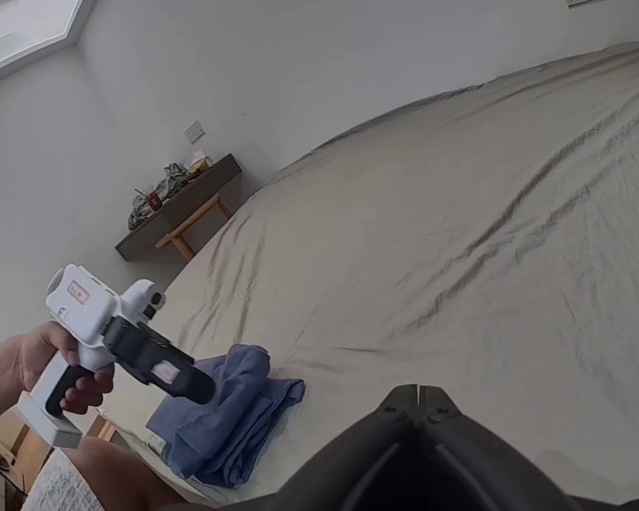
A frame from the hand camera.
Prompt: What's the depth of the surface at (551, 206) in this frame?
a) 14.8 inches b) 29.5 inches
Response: a)

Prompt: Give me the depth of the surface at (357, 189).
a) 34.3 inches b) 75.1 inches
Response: a)

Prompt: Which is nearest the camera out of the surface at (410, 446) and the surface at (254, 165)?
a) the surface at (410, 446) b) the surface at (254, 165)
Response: a)

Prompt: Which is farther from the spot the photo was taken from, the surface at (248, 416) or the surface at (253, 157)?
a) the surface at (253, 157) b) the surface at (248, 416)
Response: a)

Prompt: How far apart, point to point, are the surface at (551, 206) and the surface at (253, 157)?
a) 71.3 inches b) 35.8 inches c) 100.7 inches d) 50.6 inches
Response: a)

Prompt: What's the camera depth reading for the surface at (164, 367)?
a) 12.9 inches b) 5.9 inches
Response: a)

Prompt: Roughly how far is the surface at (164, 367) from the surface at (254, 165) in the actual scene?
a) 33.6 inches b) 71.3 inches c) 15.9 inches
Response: b)

